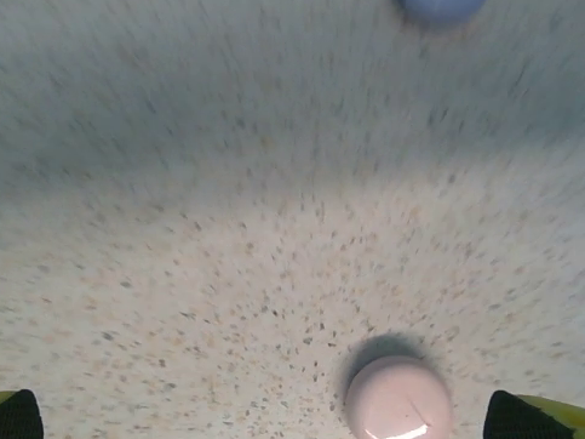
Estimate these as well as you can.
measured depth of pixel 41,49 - 9.1 inches
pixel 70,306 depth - 8.6 inches
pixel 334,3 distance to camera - 9.9 inches
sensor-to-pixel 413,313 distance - 9.4 inches
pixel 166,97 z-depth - 9.3 inches
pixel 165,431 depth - 8.5 inches
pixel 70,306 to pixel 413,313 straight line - 6.7 inches
